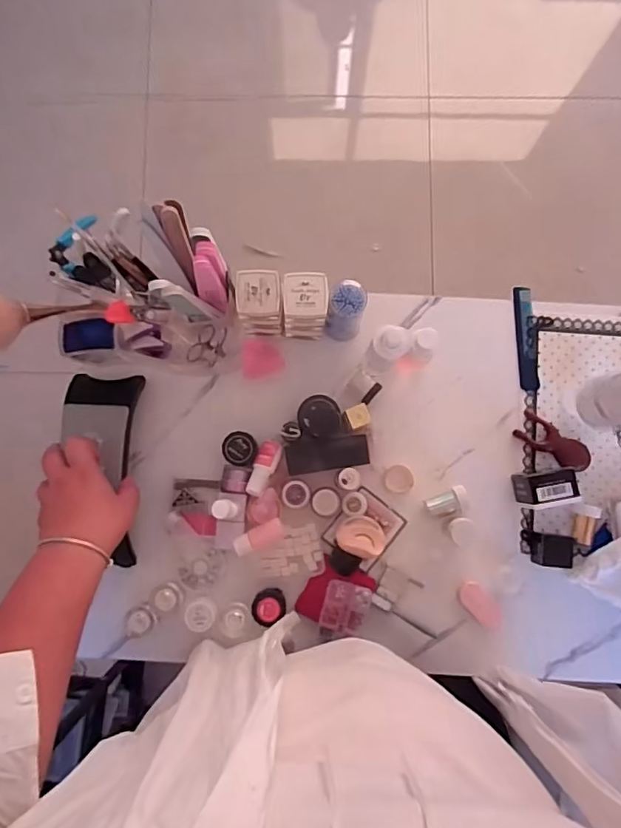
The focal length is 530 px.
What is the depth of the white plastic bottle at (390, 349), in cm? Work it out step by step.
Opposite edges: (367, 369), (407, 329)
Actual size ~ 6.0 cm
Size in pixels = sqrt((407 - 367)**2 + (369 - 329)**2) = 57 px
Depth = focal length * actual size / size in pixels = 530 * 6.0 / 57 = 55.8 cm
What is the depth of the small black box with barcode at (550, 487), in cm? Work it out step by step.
Opposite edges: (513, 494), (578, 483)
Actual size ~ 7.5 cm
Size in pixels = sqrt((578 - 513)**2 + (494 - 483)**2) = 66 px
Depth = focal length * actual size / size in pixels = 530 * 7.5 / 66 = 60.2 cm
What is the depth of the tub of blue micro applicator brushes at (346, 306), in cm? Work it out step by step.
Opposite edges: (355, 280), (336, 340)
Actual size ~ 7.0 cm
Size in pixels = sqrt((355 - 336)**2 + (340 - 280)**2) = 63 px
Depth = focal length * actual size / size in pixels = 530 * 7.0 / 63 = 58.9 cm
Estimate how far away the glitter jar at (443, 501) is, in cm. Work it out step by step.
Opposite edges: (427, 512), (467, 493)
Actual size ~ 5.2 cm
Size in pixels = sqrt((467 - 427)**2 + (512 - 493)**2) = 44 px
Depth = focal length * actual size / size in pixels = 530 * 5.2 / 44 = 62.6 cm
